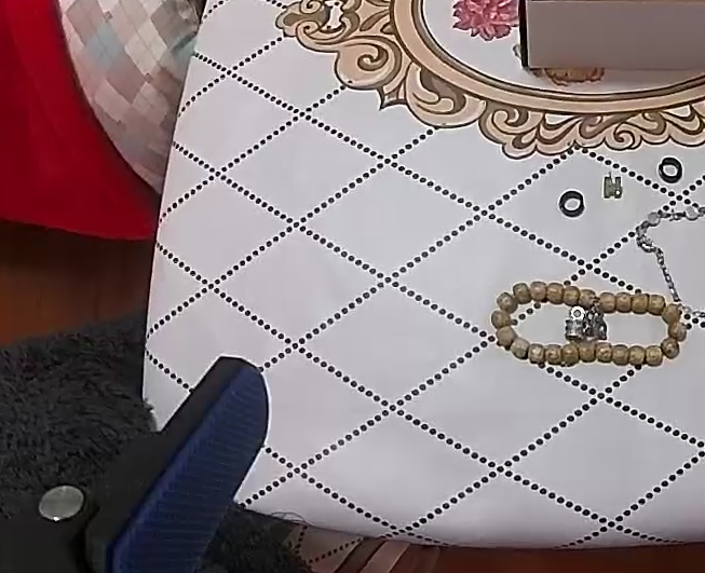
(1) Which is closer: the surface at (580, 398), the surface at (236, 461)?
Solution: The surface at (236, 461)
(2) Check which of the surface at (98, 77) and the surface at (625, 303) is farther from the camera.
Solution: The surface at (98, 77)
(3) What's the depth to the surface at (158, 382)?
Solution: Approx. 382 millimetres
